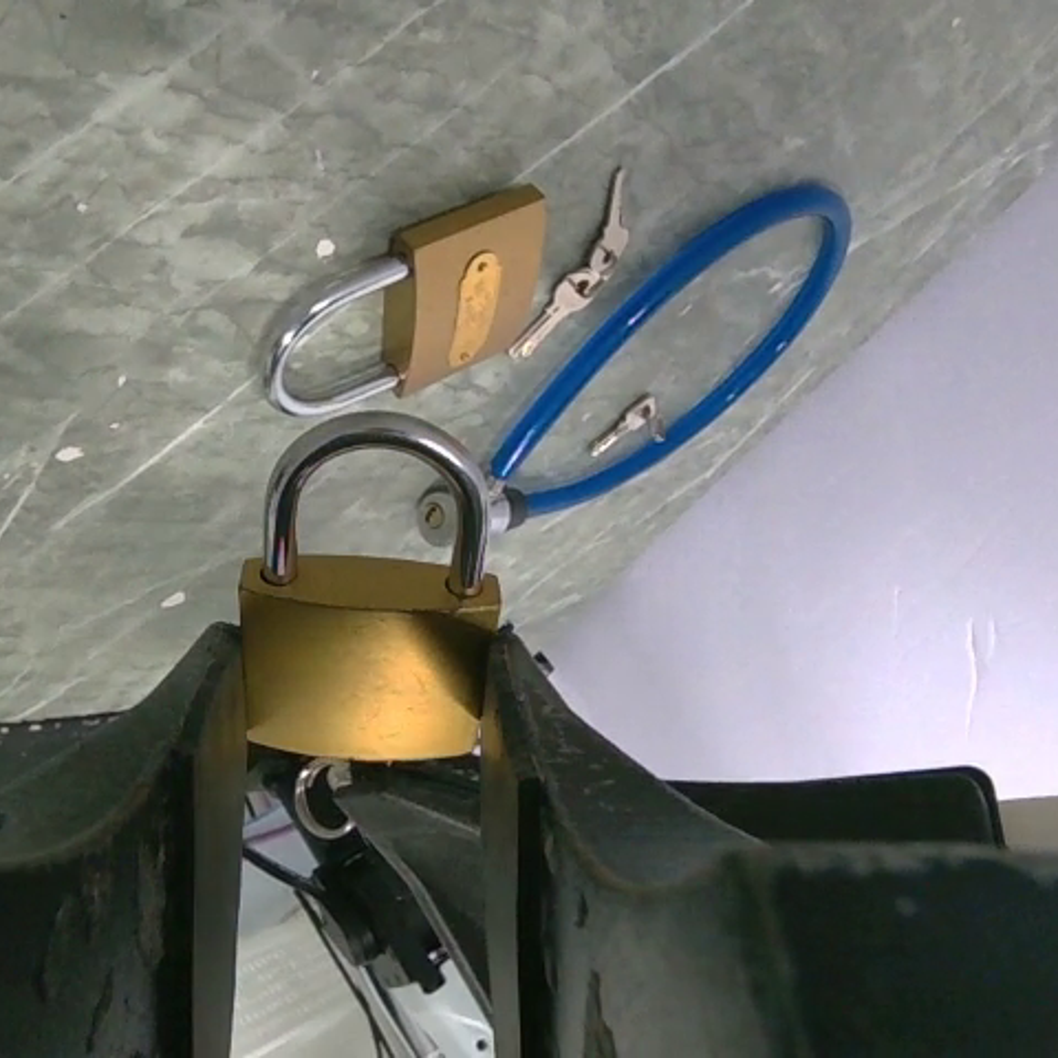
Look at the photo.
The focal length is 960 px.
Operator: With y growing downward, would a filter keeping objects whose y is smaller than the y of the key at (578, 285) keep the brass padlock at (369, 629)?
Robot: No
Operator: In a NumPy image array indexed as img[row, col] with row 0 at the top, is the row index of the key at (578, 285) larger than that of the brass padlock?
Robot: No
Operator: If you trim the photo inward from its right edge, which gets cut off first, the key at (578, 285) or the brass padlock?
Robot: The key
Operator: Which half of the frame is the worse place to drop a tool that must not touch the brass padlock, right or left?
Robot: Left
